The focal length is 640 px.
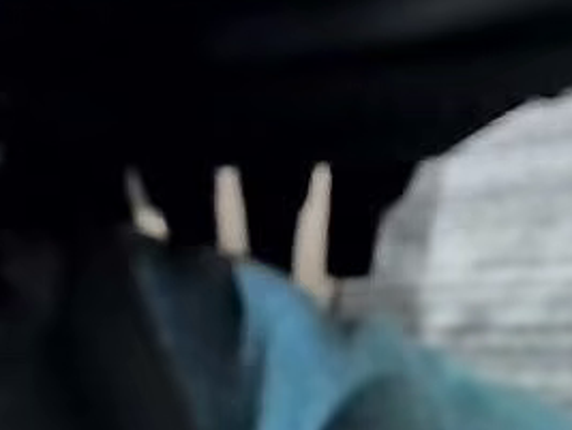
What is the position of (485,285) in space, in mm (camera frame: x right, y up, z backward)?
(110, -40, -359)

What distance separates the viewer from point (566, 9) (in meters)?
0.06

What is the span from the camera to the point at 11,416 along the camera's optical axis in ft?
0.21

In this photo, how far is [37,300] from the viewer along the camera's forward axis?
0.207 feet

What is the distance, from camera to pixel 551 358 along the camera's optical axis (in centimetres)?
32.2

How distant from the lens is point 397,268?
397 millimetres

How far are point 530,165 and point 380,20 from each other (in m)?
0.34

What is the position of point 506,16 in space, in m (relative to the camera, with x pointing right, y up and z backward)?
(0.019, 0.017, -0.059)

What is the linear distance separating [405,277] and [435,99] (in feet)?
1.09

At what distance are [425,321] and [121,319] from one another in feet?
1.05

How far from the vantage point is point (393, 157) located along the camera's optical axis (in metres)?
0.08

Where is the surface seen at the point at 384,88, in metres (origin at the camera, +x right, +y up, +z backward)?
(0.009, 0.012, -0.064)

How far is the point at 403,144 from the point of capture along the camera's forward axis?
76 millimetres

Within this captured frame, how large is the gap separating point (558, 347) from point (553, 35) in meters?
0.30

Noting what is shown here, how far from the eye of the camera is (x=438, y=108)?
0.07 meters

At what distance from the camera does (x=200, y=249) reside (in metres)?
0.12
